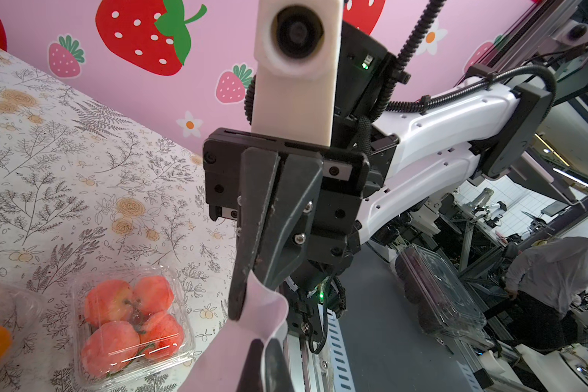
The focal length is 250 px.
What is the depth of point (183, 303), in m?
0.28
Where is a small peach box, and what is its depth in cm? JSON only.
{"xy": [131, 326], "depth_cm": 22.9}
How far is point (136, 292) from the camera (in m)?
0.26
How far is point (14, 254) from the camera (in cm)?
25.7
